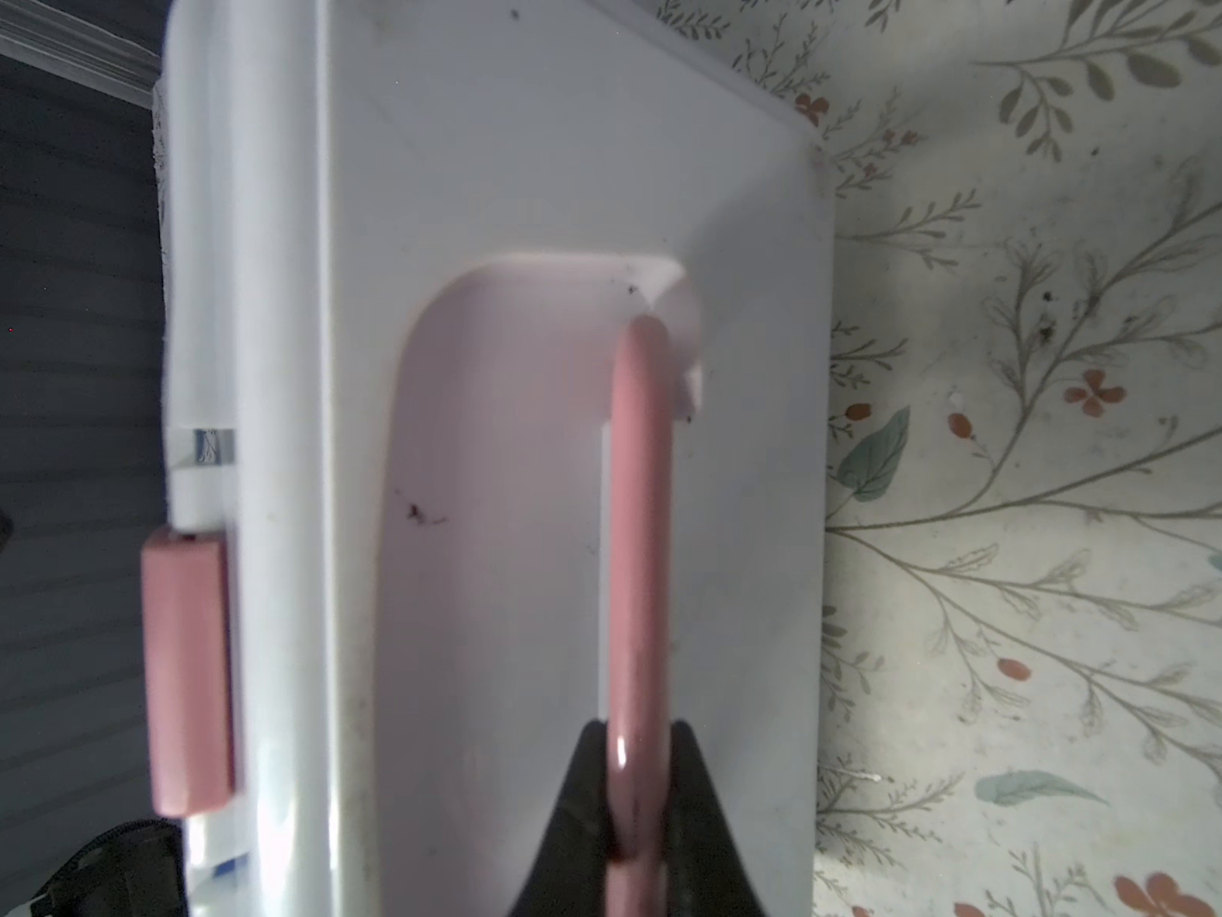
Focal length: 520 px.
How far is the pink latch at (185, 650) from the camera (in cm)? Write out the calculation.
Physical span ≈ 5.0 cm
Edge pixels: (182, 536), (191, 814)
Apparent span = √((191 - 182)² + (814 - 536)²) = 278 px
Depth = focal length × physical span / apparent span = 520 × 5.0 / 278 = 9.4 cm
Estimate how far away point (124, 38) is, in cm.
61.0
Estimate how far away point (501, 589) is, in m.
0.085
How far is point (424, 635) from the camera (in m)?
0.078
